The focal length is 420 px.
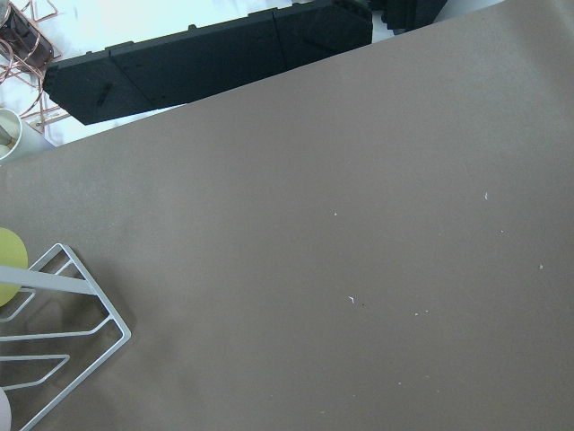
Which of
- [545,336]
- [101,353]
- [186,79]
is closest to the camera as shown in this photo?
[545,336]

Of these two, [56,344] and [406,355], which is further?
[56,344]

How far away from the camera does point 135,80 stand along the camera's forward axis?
504 mm

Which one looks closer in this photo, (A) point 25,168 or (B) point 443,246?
(B) point 443,246

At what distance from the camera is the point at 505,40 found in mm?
449

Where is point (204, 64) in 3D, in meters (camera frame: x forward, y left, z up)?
(0.493, 0.097, 0.181)

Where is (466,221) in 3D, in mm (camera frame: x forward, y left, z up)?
(406, -175, -3)

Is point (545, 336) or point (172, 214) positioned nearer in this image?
point (545, 336)

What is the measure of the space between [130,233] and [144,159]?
0.087m

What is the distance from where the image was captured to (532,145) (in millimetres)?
416

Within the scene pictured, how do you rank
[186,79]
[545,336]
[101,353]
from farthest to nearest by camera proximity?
[186,79]
[101,353]
[545,336]

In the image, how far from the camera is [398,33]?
56.8cm

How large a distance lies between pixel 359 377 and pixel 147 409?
0.207m

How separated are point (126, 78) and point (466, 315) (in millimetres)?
454

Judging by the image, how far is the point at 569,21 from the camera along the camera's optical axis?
44.4cm

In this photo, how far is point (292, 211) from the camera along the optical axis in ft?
1.427

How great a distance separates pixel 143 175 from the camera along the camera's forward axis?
18.58 inches

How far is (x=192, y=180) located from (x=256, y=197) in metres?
0.076

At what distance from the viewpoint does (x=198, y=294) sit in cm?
42.7

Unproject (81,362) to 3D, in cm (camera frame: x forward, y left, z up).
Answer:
(42.6, 21.1, -14.8)

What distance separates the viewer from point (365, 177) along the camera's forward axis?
0.433 metres

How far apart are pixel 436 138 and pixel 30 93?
0.591 m

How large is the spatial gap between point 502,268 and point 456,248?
45 millimetres
